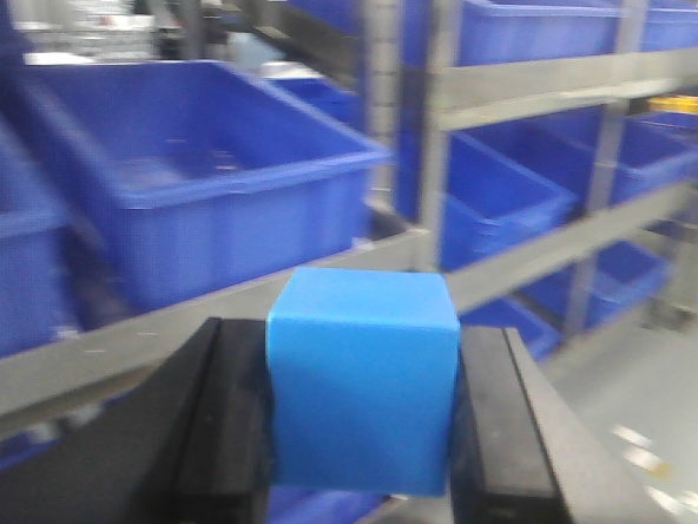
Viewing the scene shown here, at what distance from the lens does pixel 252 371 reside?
0.317 ft

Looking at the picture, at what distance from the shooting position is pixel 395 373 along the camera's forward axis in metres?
0.101

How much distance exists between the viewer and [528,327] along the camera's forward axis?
1540mm

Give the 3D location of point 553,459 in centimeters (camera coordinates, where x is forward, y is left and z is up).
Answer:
(7.7, -2.6, -2.5)

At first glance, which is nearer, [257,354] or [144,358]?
[257,354]

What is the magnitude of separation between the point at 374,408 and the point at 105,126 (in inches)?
40.13

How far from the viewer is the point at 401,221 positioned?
35.03 inches

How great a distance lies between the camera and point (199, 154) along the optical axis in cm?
106.7

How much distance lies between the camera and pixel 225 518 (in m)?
0.077

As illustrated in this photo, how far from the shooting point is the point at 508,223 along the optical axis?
1197 mm

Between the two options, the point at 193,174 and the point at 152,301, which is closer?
the point at 152,301

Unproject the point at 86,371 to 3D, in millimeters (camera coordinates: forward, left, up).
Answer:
(599, 268, -111)

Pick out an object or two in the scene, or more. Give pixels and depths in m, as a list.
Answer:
- blue block (361, 390): 0.102 m

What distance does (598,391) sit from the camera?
1.881 m

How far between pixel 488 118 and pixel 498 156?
0.499m

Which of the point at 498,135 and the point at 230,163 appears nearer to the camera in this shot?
the point at 230,163

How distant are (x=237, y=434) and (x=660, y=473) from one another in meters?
1.790

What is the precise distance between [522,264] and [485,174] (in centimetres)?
28.6
